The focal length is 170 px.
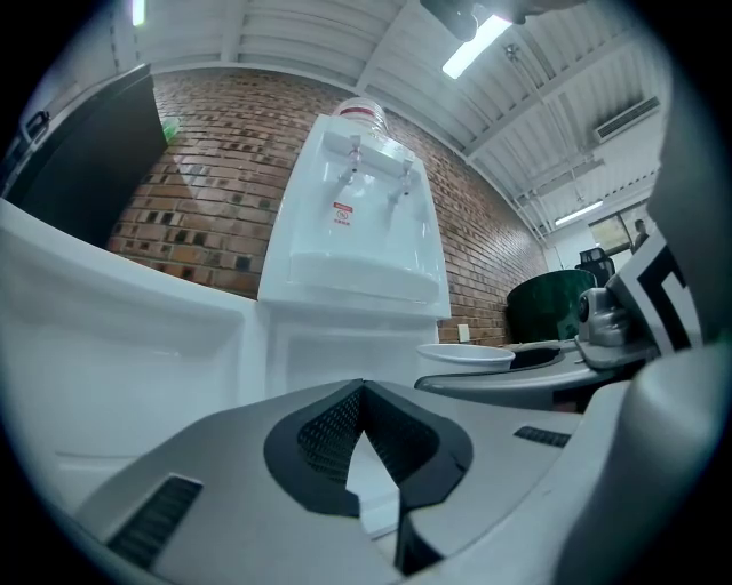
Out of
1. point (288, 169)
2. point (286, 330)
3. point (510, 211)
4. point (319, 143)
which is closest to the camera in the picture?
point (286, 330)

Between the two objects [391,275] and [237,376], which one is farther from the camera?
[391,275]

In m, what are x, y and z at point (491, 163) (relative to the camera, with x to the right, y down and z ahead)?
(1.970, -2.002, 2.030)

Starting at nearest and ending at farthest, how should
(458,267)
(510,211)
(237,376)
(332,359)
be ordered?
(237,376) < (332,359) < (458,267) < (510,211)

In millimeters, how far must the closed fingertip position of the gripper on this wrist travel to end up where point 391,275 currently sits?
123

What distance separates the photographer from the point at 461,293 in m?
0.91

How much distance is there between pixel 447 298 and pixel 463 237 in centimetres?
103.4

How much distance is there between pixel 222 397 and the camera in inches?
4.92

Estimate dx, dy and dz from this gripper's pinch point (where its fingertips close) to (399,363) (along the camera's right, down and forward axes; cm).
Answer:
(4.6, 6.9, 16.0)

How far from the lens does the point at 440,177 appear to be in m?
1.19

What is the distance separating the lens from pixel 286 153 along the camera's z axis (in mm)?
622

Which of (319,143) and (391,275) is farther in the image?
(319,143)

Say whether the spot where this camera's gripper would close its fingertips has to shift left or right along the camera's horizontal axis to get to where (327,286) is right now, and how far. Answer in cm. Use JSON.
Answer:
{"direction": "left", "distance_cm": 5.2}

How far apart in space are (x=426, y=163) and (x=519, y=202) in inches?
114.06

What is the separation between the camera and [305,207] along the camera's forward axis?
0.23m

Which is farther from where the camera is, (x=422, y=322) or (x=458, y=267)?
(x=458, y=267)

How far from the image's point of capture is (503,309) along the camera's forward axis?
1146mm

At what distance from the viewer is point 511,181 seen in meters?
2.24

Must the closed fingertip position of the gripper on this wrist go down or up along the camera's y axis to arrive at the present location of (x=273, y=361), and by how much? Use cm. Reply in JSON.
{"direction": "down", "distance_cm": 3.1}

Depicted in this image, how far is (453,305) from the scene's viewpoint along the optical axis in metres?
0.85

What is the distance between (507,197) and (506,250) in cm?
185.9

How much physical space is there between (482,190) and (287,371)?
243.5 cm

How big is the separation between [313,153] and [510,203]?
11.773 feet

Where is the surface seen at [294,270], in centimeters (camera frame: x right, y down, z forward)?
(-8.0, -2.1, 18.1)

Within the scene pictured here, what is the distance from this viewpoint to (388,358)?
0.26 m

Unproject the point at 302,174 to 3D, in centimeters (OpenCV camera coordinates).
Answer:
(-9.6, -17.3, 22.2)

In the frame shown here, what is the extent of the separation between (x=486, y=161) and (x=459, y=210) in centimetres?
200.7
